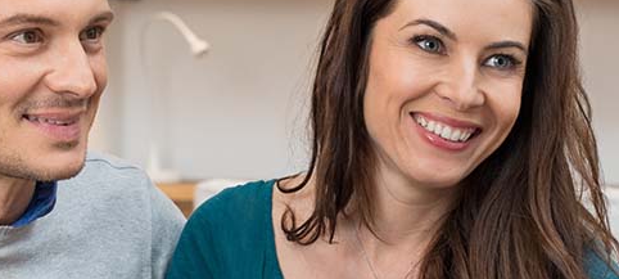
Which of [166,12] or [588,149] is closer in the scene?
[588,149]

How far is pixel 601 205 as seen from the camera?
1880mm

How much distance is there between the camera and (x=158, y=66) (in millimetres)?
3742

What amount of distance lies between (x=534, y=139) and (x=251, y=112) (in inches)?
76.6

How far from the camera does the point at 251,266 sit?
184cm

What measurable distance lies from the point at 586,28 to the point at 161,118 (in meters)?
1.08

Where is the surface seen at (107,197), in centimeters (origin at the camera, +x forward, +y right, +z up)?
(186, -26, -7)

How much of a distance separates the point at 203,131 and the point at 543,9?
2.00m

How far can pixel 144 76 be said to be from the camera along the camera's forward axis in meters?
3.75

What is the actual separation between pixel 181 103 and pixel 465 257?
2015 mm

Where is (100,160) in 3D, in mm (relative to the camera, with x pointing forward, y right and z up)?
(1945, -275, -27)

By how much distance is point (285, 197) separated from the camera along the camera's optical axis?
194 cm

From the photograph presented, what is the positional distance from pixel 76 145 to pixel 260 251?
0.98 ft

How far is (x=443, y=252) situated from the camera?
1.84m

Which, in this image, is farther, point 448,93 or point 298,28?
point 298,28

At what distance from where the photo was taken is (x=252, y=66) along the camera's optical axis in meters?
3.72

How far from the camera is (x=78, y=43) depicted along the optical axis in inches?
66.8

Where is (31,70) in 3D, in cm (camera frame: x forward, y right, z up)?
(165, -31, 8)

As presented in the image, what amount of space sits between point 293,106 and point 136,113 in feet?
1.36

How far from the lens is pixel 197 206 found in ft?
6.87

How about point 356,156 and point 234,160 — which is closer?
point 356,156
